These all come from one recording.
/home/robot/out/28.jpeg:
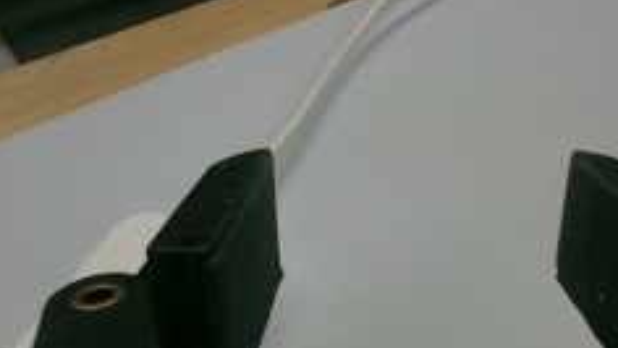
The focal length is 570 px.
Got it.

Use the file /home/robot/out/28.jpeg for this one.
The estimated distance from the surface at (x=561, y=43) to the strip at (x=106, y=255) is 34 cm.
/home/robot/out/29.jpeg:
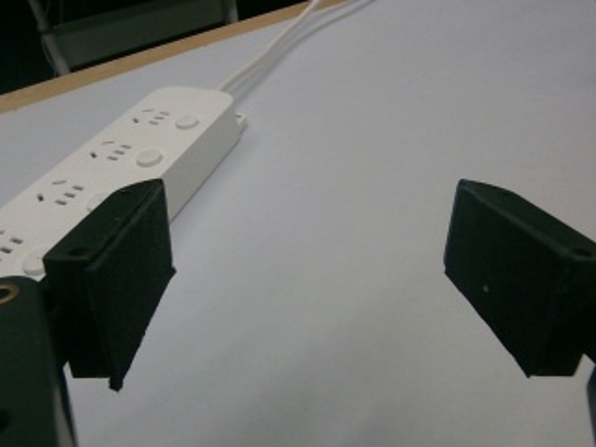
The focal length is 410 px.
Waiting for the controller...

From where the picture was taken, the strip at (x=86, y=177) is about 22 cm away.
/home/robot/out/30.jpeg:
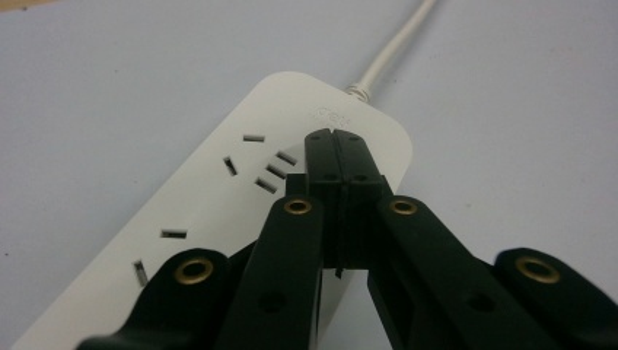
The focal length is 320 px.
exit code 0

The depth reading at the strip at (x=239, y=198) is 10 cm.
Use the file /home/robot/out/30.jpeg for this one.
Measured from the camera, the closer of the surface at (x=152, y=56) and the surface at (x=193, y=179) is the surface at (x=193, y=179).
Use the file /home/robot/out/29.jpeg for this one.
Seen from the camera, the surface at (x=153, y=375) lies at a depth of 17 cm.
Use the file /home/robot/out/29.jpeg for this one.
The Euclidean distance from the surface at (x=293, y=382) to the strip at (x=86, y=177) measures 16 cm.
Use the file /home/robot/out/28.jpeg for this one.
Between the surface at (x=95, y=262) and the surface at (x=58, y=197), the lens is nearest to the surface at (x=95, y=262).
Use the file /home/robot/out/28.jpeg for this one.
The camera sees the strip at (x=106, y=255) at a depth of 24 cm.
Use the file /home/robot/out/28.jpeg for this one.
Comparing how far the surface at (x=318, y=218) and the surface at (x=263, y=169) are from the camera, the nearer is the surface at (x=263, y=169).
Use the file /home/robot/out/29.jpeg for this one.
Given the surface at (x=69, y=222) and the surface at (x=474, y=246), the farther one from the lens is the surface at (x=69, y=222).
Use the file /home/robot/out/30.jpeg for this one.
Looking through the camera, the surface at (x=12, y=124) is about 14 cm away.
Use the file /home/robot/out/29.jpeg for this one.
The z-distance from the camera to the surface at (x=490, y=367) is 16 cm.
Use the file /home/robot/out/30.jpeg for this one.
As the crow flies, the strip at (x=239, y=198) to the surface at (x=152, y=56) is 12 cm.
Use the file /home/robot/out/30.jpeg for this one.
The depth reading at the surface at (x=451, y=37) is 20 cm.
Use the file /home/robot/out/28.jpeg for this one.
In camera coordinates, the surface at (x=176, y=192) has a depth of 31 cm.
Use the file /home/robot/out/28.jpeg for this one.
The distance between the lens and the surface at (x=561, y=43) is 41 cm.
